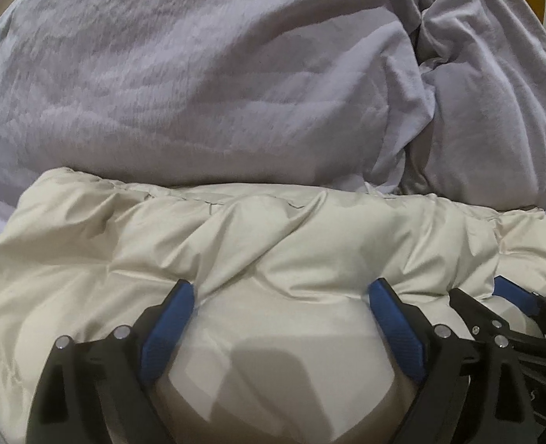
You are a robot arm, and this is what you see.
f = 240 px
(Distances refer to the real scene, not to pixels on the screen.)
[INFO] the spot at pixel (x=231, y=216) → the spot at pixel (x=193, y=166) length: 5.8 cm
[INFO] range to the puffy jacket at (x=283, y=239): 10.6 cm
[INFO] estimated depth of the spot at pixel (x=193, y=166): 14.5 cm
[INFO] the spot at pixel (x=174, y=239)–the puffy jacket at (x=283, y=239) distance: 5.1 cm
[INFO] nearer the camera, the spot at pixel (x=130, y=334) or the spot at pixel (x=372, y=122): the spot at pixel (x=130, y=334)
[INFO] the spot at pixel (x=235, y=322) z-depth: 9.5 cm
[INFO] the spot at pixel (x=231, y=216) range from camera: 11.1 cm
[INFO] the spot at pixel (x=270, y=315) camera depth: 9.7 cm
